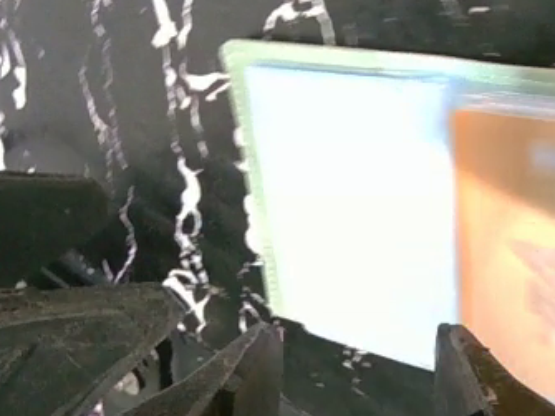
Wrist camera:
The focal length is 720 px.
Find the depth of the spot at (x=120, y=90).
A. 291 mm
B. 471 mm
A

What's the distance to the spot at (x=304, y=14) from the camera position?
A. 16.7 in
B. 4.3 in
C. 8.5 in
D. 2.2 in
C

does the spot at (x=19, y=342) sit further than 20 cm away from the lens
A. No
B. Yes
A

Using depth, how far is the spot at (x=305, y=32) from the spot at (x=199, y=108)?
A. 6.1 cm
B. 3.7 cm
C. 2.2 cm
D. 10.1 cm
A

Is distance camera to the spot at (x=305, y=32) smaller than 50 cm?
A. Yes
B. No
A

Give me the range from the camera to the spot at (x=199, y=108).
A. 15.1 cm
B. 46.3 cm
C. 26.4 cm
C

